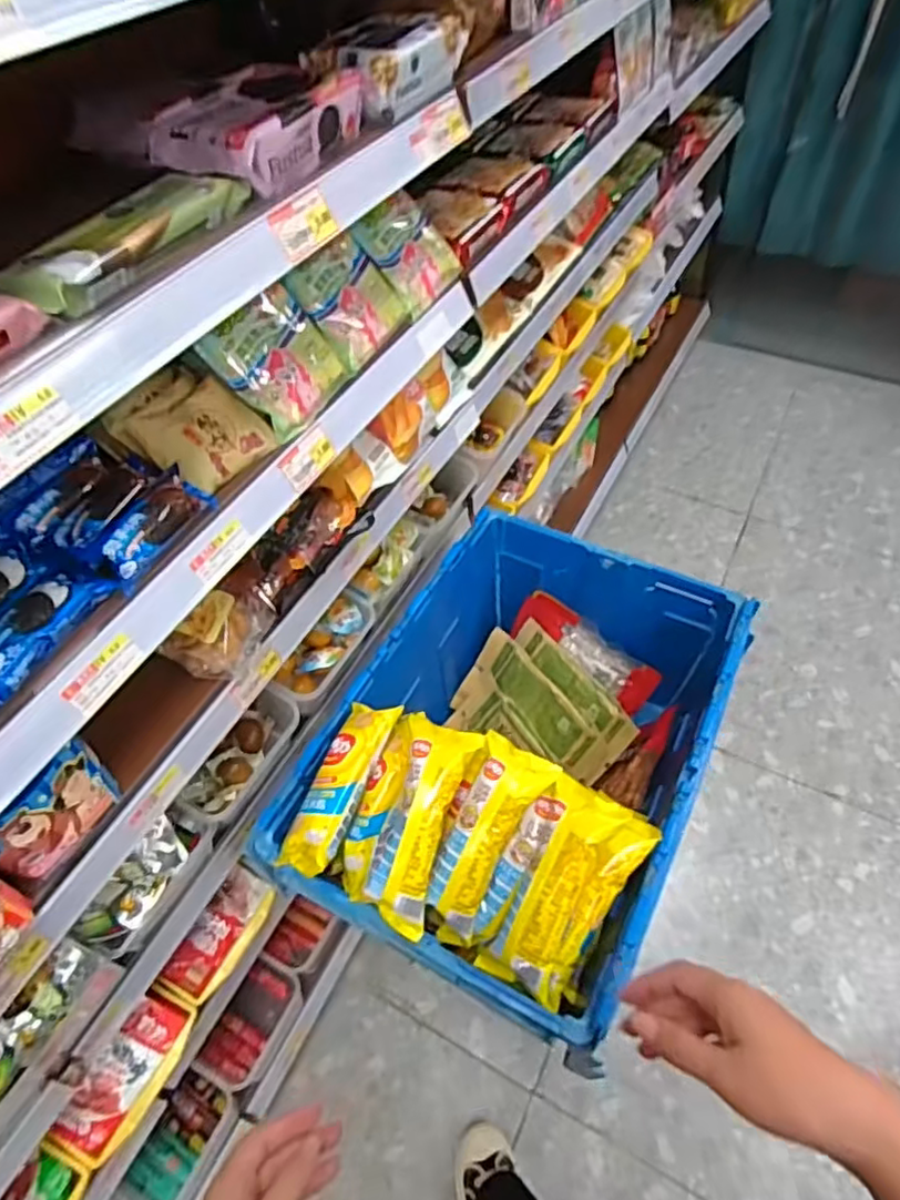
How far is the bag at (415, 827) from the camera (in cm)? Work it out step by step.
Edges: (450, 728), (388, 925)
Real span ≈ 21.8 cm
Span in the image = √((450 - 388)² + (925 - 728)²) = 207 px
Focal length ≈ 690 px
Distance from the camera = focal length · real span / span in the image = 690 · 21.8 / 207 = 72.7 cm
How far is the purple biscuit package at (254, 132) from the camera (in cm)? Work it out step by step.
Edges: (152, 128), (359, 136)
Real span ≈ 17.0 cm
Span in the image = √((359 - 152)² + (136 - 128)²) = 207 px
Distance from the camera = focal length · real span / span in the image = 690 · 17.0 / 207 = 56.7 cm
